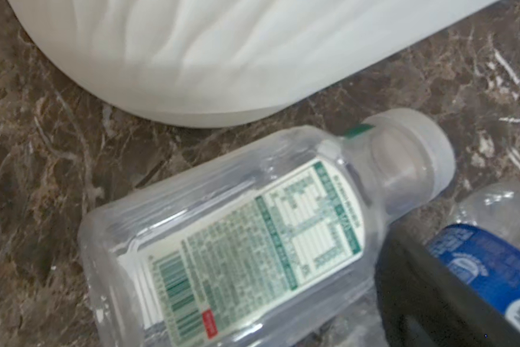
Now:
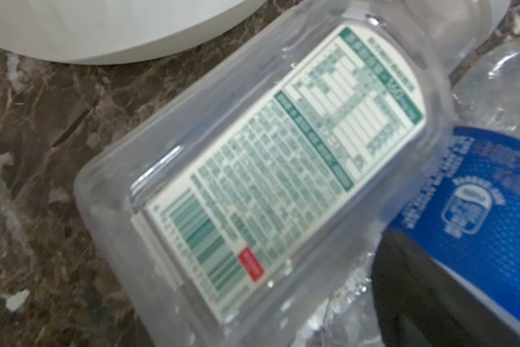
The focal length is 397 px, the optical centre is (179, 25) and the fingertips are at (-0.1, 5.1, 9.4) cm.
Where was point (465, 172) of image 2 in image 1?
[463, 251]
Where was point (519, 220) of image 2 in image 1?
[495, 289]
